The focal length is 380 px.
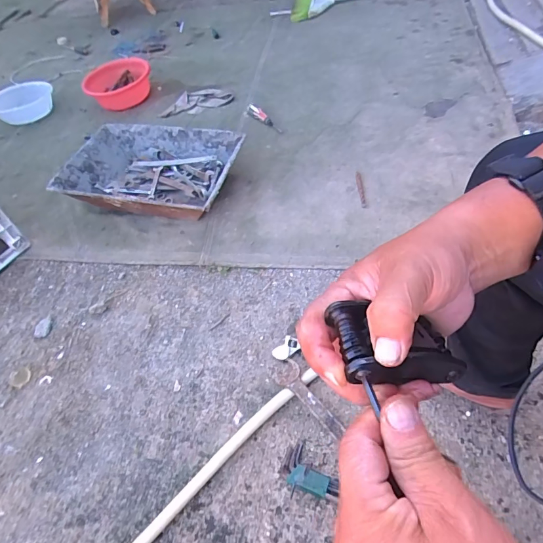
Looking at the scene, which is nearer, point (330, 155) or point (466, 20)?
point (330, 155)

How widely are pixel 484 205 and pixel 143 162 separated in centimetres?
101.0

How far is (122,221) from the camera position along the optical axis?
1006mm

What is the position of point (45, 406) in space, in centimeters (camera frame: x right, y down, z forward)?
(-44.2, 26.4, 74.3)

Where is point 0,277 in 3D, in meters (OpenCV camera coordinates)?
(-0.679, 0.014, 0.954)

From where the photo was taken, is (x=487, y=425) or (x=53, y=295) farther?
(x=53, y=295)

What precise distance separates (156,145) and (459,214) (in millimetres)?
1008

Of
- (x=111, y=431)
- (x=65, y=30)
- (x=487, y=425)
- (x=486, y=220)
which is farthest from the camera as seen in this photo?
(x=65, y=30)

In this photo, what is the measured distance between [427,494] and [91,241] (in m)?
0.998

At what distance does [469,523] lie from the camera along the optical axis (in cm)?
15.7

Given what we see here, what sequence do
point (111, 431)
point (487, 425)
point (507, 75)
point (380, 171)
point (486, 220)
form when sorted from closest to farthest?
point (486, 220) < point (487, 425) < point (111, 431) < point (380, 171) < point (507, 75)

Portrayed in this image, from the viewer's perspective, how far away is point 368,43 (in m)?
1.485

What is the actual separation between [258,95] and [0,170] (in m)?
0.849

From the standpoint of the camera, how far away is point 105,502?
64.1 centimetres

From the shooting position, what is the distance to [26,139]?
1.272 metres

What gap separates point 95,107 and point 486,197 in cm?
144.9

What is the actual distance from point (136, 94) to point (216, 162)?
49.0 cm

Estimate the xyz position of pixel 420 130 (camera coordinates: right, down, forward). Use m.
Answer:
(0.434, -0.411, 1.109)

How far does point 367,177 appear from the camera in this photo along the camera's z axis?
3.333 feet

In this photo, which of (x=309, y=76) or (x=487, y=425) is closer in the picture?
(x=487, y=425)

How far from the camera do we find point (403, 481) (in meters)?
0.180

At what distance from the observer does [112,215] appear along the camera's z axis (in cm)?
102.6

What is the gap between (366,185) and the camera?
0.992m
